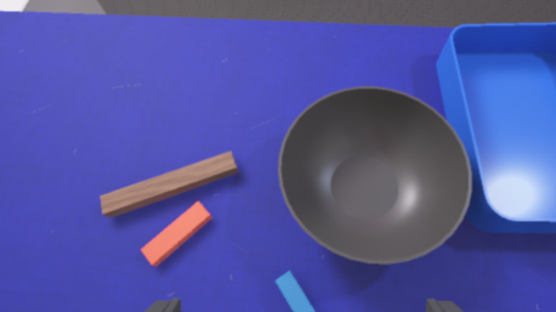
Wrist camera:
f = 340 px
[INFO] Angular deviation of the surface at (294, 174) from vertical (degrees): 29
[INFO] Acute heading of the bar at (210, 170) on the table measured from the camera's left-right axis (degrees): 19
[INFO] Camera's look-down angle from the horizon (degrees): 65
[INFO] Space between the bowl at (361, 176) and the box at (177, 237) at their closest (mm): 101
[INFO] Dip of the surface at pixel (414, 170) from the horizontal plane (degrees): 40
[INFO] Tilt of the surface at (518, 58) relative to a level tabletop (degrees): 1
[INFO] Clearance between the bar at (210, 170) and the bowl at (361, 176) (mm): 72
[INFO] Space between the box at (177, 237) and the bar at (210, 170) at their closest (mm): 23
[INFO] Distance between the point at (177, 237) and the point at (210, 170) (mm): 84
